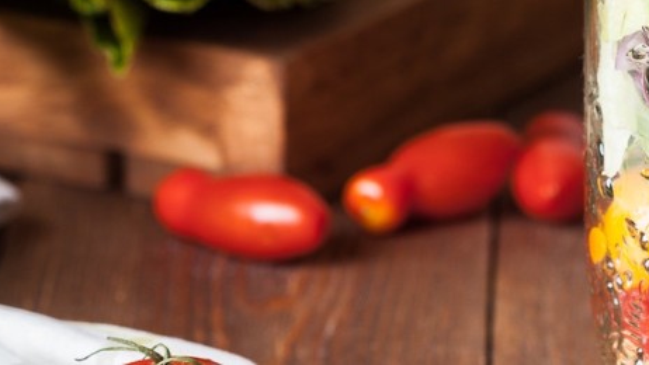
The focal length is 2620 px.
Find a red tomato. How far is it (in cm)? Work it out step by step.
Pixel: (243, 214)
Edge pixels: (153, 200), (330, 226)
Size in pixels = sqrt((330 - 153)**2 + (226 - 200)**2) = 179 px
Physical size ~ 4.3 cm
Depth = focal length * physical size / size in pixels = 2620 * 4.3 / 179 = 62.9 cm
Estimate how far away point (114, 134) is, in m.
0.680
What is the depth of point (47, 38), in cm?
68.0
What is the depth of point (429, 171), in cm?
65.6
